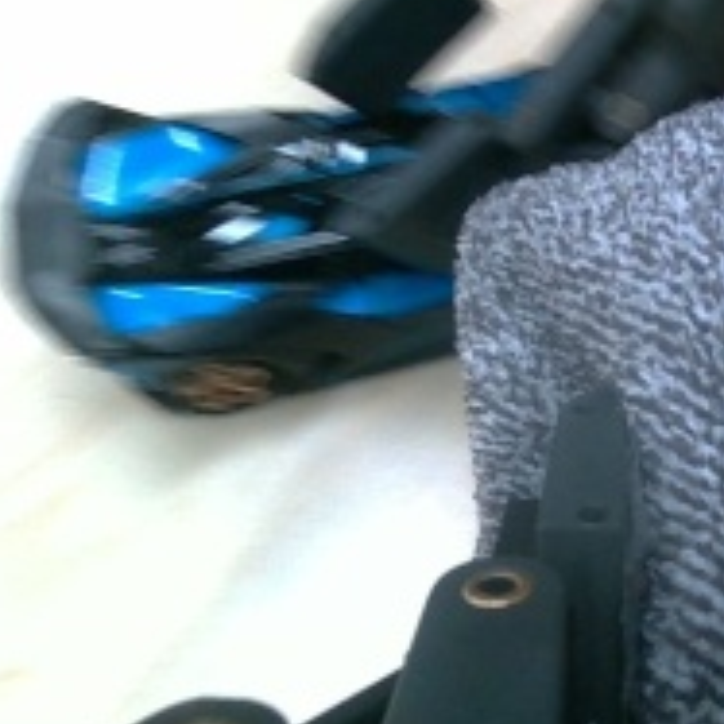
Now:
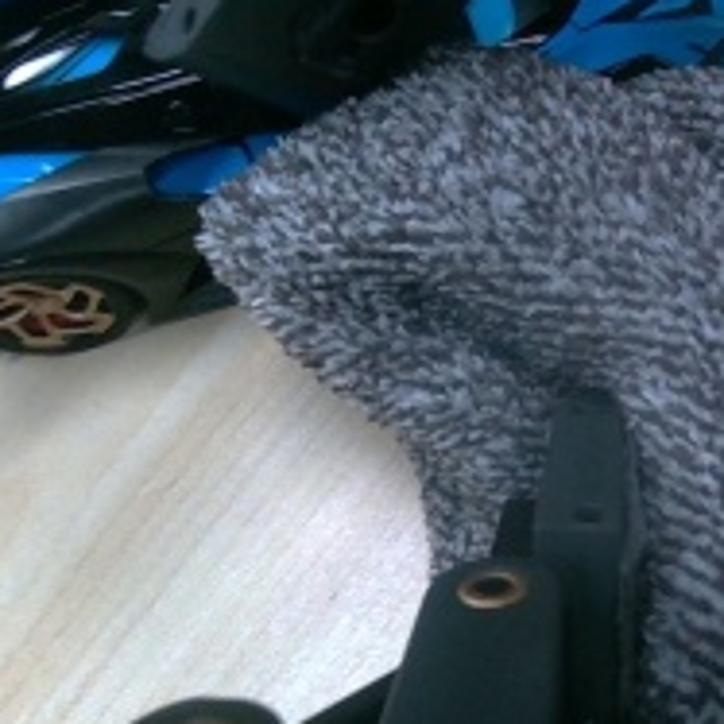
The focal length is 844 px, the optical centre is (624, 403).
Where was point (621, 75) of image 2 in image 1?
hidden
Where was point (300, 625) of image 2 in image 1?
[387, 599]
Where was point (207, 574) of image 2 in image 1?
[322, 565]
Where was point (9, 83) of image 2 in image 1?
[219, 237]
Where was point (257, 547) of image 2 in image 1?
[357, 547]
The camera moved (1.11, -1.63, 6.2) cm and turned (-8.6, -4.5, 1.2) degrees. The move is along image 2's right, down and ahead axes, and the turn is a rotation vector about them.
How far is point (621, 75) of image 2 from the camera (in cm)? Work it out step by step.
Match in image 1: hidden, so can't triangulate
Depth ≈ 12.4 cm
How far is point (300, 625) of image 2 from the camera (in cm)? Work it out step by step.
Match in image 1: (387, 599)
Lens distortion: small
Without the rotation = (387, 599) rotated by (8.6, 4.5, -1.2) degrees = (464, 471)
Disparity in x = 464 - 300 = 164 px
Pixels from centre = 464 - 624 = -160 px
Depth = (focal length * move right - pixels from centre * move ahead) / disparity = (844 * 1.11 - (-160) * 6.2) / 164 = (936.84 - (-992)) / 164 = 1928.84 / 164 = 11.8 cm
